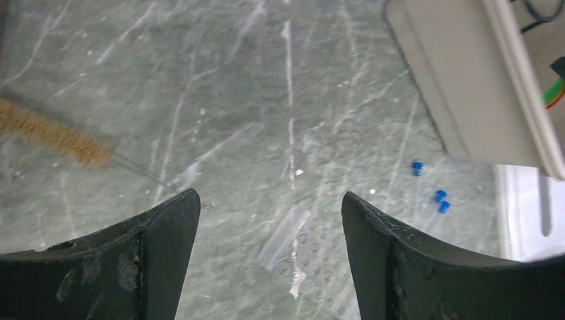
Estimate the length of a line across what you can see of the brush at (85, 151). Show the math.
True size ≈ 2.5 cm
Endpoints: (81, 163), (92, 137)
Size in pixels = sqrt((92 - 81)^2 + (163 - 137)^2) = 28 px
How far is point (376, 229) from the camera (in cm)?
9.4
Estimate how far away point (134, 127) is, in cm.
27.3
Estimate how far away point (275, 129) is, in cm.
32.9
